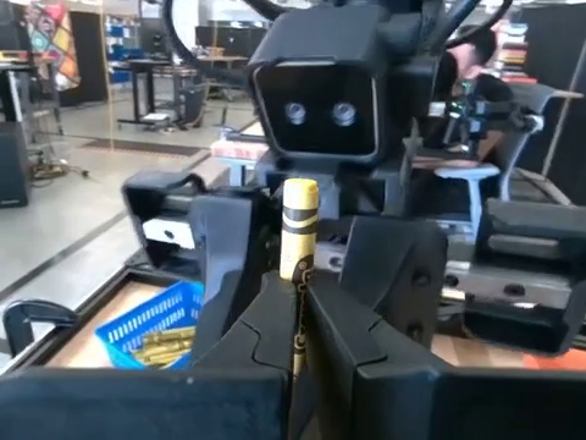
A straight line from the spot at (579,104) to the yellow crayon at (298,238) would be 177.2 in long.
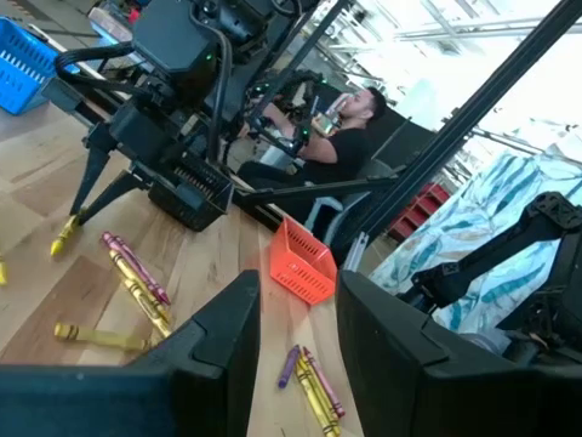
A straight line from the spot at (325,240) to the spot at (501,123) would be 134.5 in long.
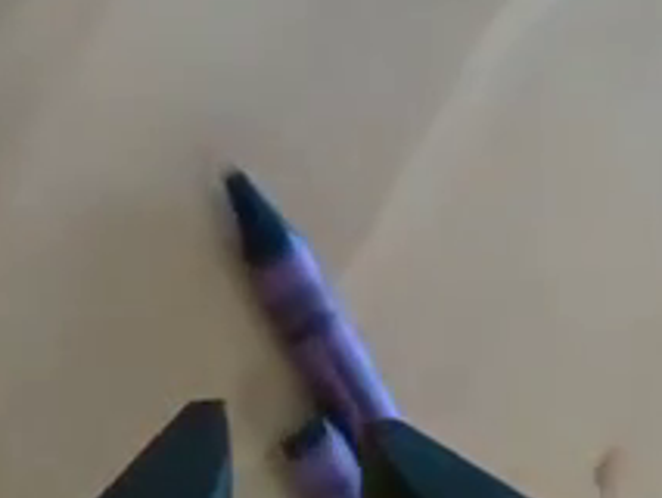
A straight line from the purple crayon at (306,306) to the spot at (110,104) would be 1.5 in long.
